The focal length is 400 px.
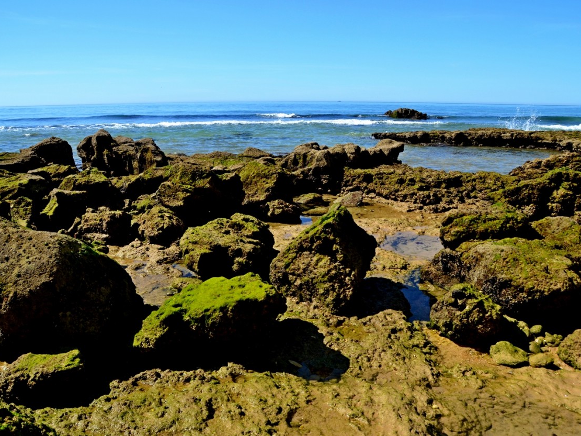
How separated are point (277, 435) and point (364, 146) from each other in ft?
103

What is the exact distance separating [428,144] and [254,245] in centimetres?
3462

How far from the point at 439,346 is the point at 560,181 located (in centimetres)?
912

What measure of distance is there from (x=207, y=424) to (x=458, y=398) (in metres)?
2.99

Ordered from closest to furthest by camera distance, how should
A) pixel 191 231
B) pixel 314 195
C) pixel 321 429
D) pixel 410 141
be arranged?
pixel 321 429, pixel 191 231, pixel 314 195, pixel 410 141

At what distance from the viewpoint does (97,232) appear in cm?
1052

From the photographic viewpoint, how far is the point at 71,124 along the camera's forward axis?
223 ft

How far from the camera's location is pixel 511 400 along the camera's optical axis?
4894mm

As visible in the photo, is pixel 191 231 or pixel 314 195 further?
pixel 314 195

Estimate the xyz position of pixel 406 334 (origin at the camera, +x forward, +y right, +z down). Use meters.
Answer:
(6.27, 1.80, 1.80)

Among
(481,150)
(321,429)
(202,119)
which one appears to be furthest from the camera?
(202,119)

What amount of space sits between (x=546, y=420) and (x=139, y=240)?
9.17 m

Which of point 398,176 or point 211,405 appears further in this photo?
point 398,176

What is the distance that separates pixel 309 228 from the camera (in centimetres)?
771

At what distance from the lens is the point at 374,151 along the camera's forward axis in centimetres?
2084

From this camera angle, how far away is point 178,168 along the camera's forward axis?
12.3 m

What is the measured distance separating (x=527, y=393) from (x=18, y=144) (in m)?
42.0

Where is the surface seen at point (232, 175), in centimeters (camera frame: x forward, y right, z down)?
(1294, -185, -138)

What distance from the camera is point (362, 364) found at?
5.55 m

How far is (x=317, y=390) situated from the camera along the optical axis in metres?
4.92

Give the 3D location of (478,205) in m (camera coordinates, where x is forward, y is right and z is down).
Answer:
(14.10, 6.56, -0.44)

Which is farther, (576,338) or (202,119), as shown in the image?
(202,119)

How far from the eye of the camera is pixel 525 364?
5642 mm
